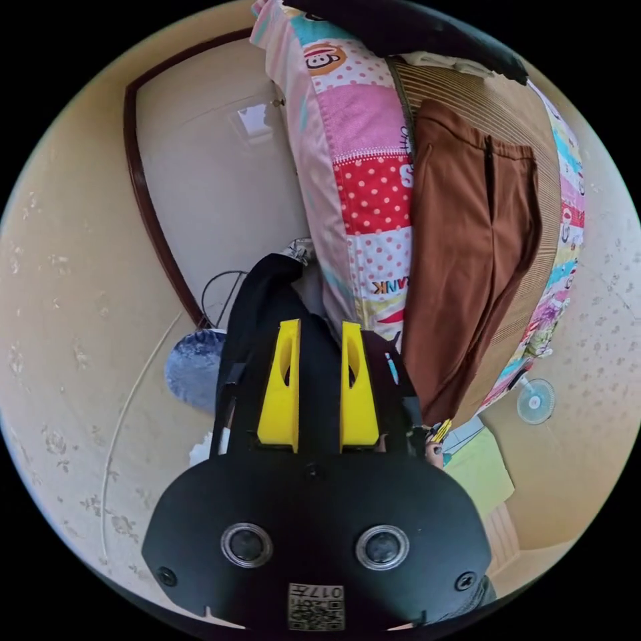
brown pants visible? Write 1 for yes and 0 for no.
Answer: 1
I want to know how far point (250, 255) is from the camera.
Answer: 36.2 inches
